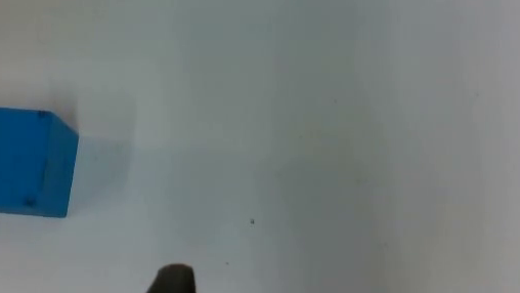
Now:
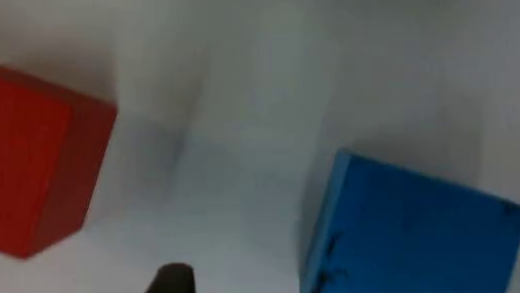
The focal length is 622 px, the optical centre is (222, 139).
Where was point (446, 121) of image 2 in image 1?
[58, 101]
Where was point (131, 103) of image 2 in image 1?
out of view
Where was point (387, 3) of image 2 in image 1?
[17, 46]
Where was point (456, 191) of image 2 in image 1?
[14, 111]
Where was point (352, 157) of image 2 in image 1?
out of view
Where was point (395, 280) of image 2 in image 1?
out of view
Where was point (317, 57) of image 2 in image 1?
out of view
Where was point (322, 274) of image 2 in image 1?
out of view
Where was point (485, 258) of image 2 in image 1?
[32, 141]
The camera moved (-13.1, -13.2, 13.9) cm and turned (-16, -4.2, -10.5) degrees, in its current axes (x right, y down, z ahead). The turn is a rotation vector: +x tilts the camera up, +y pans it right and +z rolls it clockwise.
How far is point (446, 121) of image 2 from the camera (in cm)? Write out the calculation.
Same point in image 1: (58, 101)
Lens distortion: small
Corrected for the turn = (58, 101) rotated by (16, 4.2, 10.5) degrees = (124, -106)
Disparity in x = 124 - 446 = -322 px
Pixels from centre = 124 - 222 = -98 px
Depth = (focal length × move right - pixels from centre × move ahead) / disparity = (622 × (-13.1) - (-98) × 13.9) / (-322) = (-8148.2 - (-1362.2)) / (-322) = -6786 / (-322) = 21.1 cm
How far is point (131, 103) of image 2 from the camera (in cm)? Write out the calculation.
Same point in image 1: out of view, so can't triangulate
Depth by eye ≈ 22.4 cm
